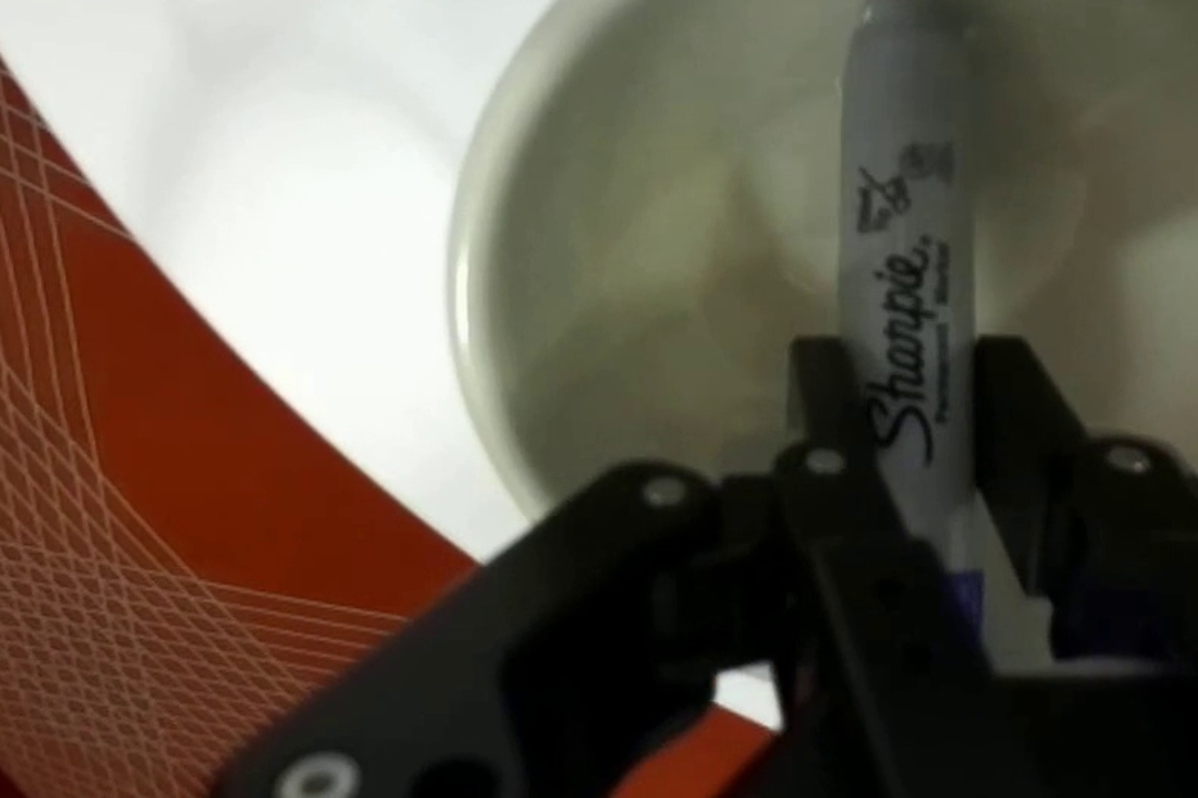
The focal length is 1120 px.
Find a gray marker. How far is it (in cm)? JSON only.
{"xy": [907, 195], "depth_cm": 15.9}
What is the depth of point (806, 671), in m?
0.105
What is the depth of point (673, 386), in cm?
18.3
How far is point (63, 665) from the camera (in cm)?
64.9
